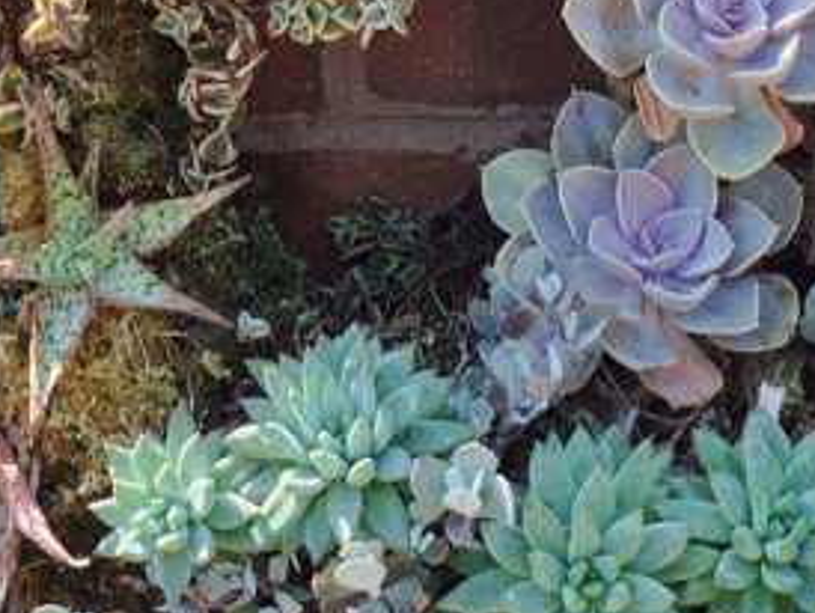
is the blue-gray echeveria rosette at [736, 1] closer than 20 inches to the camera
Answer: No
The purple echeveria rosette at [652, 242] is how far from the camera? Roughly is fine.
Answer: 40 inches
Depth reading at the spot at pixel [313, 492]? Roughly is fine.
Answer: 38 inches
Let me know the depth of the spot at pixel [578, 263]. Roughly is fine.
Answer: 40 inches
depth from camera for the spot at pixel [542, 233]
Roughly is fine.
Answer: 40 inches
What's the depth of the spot at pixel [590, 144] in this frame? Roughly is fine.
Answer: 41 inches
I'd like to know the distance between the blue-gray echeveria rosette at [736, 1] and the purple echeveria rosette at [652, 242]. Roughly is fine.
Answer: 4 inches
